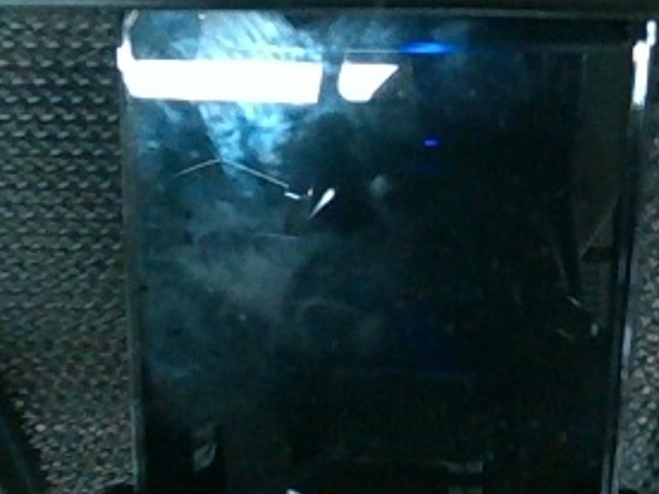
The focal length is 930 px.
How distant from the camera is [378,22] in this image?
4.64 inches

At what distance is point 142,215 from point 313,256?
0.02 metres

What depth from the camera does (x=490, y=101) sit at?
0.12m

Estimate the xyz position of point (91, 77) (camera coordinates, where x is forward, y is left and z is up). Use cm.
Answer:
(27.3, 6.8, 4.9)

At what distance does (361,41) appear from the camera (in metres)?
0.12

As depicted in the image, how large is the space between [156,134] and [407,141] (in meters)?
0.03

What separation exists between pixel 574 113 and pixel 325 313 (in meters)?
0.04

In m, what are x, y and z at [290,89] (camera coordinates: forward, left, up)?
(0.123, 0.005, 0.021)

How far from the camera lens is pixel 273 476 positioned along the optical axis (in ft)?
0.45

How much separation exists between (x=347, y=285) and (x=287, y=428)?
0.02 metres

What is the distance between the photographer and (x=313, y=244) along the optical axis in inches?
5.10

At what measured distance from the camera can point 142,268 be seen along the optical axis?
5.28 inches

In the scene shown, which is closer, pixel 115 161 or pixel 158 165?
pixel 158 165

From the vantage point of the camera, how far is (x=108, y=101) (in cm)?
27.6

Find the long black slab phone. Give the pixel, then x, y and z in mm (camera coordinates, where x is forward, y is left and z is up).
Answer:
(385, 301), at (130, -8, -8)

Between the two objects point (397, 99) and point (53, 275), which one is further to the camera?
point (53, 275)

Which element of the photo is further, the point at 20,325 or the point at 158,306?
the point at 20,325

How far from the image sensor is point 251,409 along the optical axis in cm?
13.7
